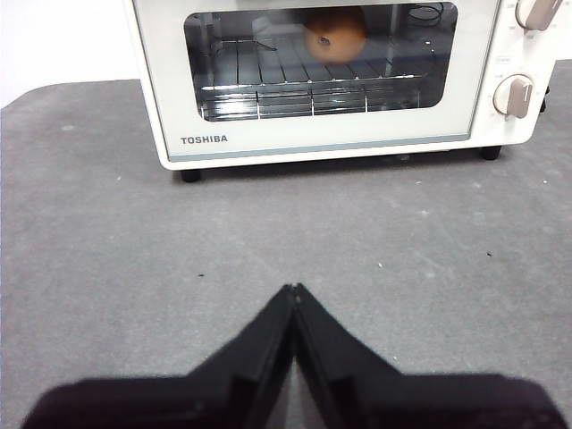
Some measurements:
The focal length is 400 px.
Estimate the camera's range to the oven near (180, 107).
[a] 350 millimeters
[b] 583 millimeters
[c] 210 millimeters
a
The potato near (335, 37) — depth?
[a] 1596 millimeters
[b] 739 millimeters
[c] 3445 millimeters
[d] 342 millimeters
d
Does the camera see pixel (433, 154) from a shorter distance than pixel (555, 327)?
[a] Yes
[b] No
b
Are the camera and pixel (477, 166) separated by more than 200 millimeters?
[a] Yes
[b] No
a
Measure how far the potato near (335, 37) and the oven near (180, 107) are from each other.
[a] 357 millimeters
[b] 92 millimeters
[c] 145 millimeters
[d] 227 millimeters
c
Need depth of pixel (557, 379) from the camera.
[a] 224 millimeters
[b] 319 millimeters
a
Estimate how far from the lens pixel (318, 286) is.
[a] 180 millimeters
[b] 288 millimeters
b
